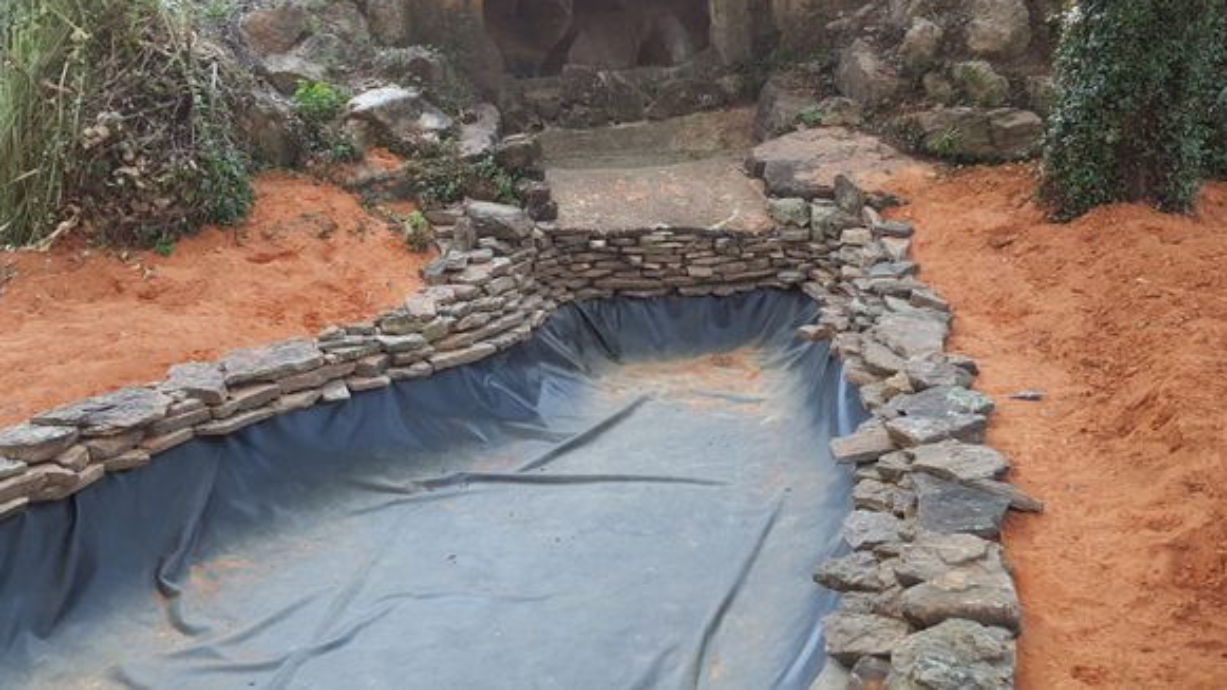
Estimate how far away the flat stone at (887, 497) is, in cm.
360.4
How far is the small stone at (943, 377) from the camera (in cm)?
425.8
